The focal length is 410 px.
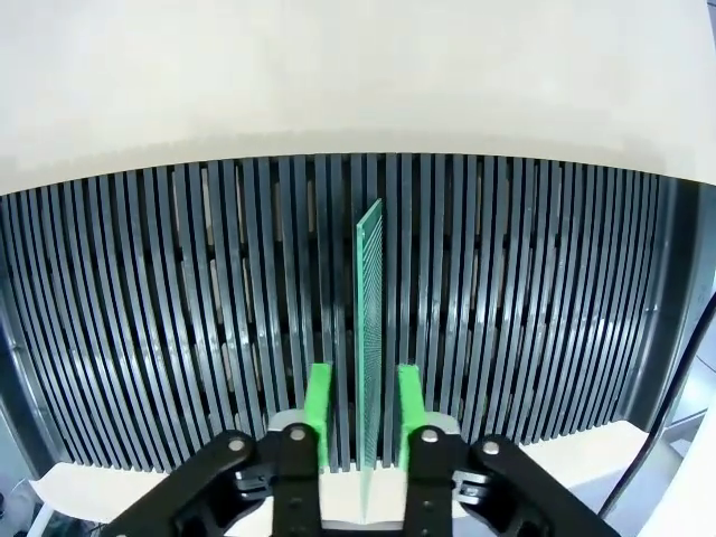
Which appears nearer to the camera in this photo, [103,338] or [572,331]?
[103,338]

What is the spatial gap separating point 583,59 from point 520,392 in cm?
20.4

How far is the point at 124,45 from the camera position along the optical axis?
15.9cm

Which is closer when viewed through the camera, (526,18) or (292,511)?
(292,511)

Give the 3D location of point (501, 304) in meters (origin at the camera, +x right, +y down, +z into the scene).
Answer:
(0.076, 0.013, 0.202)

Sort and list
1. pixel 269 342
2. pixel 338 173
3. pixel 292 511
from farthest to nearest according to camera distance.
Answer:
pixel 269 342
pixel 338 173
pixel 292 511

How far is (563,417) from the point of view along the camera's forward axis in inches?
9.09

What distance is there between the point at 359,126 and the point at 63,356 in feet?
0.672

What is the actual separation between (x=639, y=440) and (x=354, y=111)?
1.209ft

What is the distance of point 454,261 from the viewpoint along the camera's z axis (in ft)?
0.621

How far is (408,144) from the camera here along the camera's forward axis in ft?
0.635

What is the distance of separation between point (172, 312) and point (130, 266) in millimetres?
31

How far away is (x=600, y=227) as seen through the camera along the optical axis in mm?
197

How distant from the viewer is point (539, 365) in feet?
0.715

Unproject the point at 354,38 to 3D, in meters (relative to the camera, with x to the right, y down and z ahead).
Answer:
(-0.002, -0.119, 0.174)

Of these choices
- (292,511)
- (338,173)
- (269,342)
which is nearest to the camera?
(292,511)

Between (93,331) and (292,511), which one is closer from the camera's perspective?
(292,511)

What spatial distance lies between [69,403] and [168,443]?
0.221 feet

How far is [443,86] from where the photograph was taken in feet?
0.610

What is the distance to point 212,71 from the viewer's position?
171mm

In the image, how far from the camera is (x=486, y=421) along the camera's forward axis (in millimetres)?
222

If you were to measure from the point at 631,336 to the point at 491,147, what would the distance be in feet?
0.510

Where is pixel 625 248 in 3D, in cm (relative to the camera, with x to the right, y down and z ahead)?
(15.9, -1.8, 20.0)
